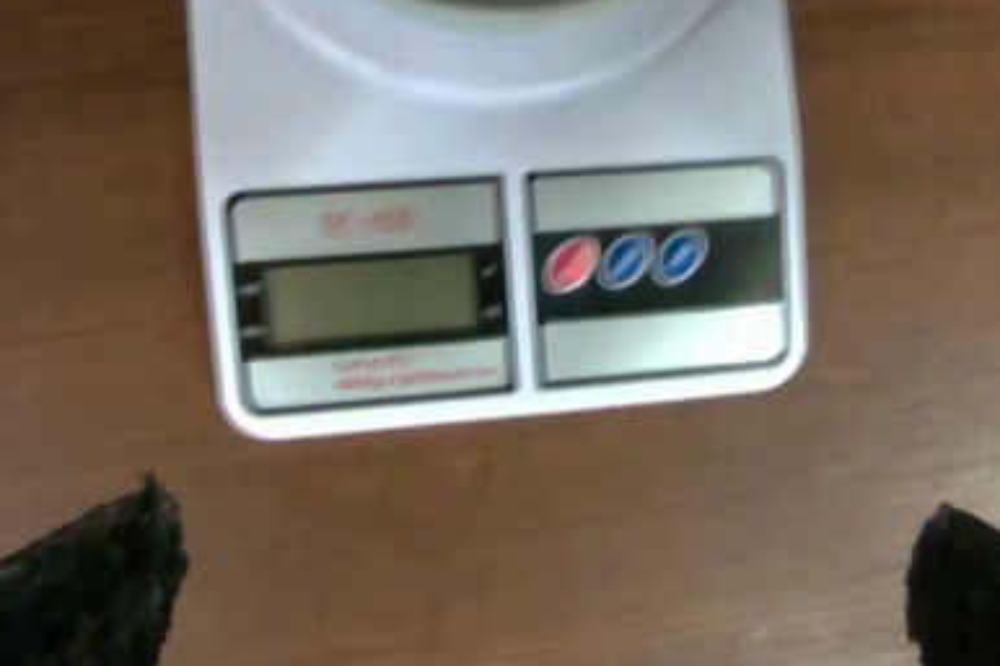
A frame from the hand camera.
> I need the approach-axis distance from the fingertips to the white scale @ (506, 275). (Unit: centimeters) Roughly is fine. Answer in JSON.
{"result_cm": 12}
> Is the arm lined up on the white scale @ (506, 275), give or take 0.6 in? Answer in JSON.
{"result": false}
